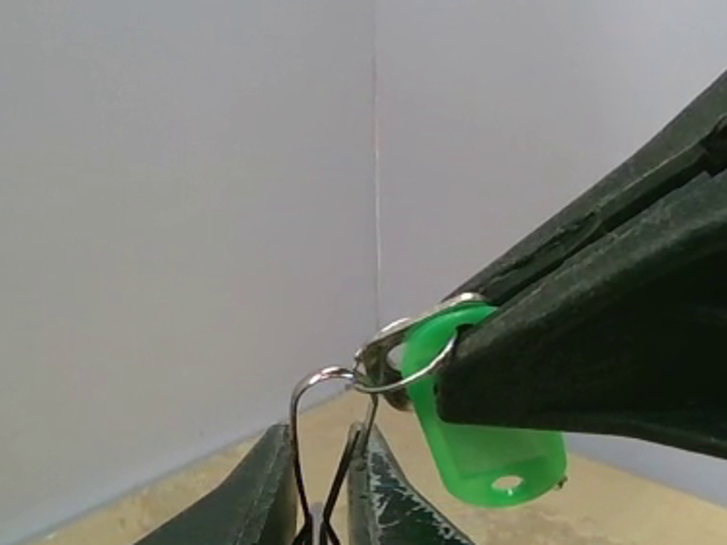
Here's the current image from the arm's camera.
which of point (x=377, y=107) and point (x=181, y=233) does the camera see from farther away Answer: Point (x=377, y=107).
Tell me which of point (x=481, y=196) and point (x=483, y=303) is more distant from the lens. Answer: Point (x=481, y=196).
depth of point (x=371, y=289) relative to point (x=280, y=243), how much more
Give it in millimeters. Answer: 122 millimetres.
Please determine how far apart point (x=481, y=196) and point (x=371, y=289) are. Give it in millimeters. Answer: 198 millimetres.
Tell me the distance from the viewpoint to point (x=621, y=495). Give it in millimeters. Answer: 662 millimetres.
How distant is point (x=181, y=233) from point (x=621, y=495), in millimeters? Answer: 470 millimetres.
